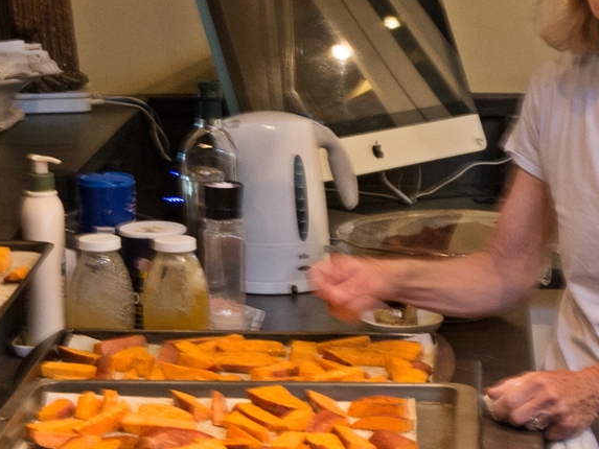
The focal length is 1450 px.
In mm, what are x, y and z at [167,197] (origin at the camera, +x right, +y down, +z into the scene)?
(-226, -46, 2494)

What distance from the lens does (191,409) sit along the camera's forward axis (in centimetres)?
154

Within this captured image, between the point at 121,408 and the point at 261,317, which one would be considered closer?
the point at 121,408

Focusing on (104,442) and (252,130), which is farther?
(252,130)

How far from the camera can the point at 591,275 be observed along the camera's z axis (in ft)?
5.89

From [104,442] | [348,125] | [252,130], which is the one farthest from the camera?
[348,125]

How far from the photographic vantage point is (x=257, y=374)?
168 centimetres

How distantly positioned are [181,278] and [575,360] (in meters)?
0.50

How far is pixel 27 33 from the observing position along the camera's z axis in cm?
304

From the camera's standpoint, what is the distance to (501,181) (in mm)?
3103

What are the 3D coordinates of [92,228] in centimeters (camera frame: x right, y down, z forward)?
(-31, 1, 214)

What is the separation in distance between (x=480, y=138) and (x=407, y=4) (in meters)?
0.32

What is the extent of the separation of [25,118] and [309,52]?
64 centimetres

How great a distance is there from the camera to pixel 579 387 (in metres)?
1.61

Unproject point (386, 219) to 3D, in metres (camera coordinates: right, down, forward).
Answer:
(0.14, -0.01, 2.39)

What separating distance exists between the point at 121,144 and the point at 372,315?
44.2 inches

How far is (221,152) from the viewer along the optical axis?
218cm

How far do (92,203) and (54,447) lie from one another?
2.44ft

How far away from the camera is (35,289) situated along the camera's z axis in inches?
72.3

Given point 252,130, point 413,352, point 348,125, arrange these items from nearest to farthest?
point 413,352 → point 252,130 → point 348,125

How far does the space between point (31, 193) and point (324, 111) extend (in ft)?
3.22

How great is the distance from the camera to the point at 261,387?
5.21 feet
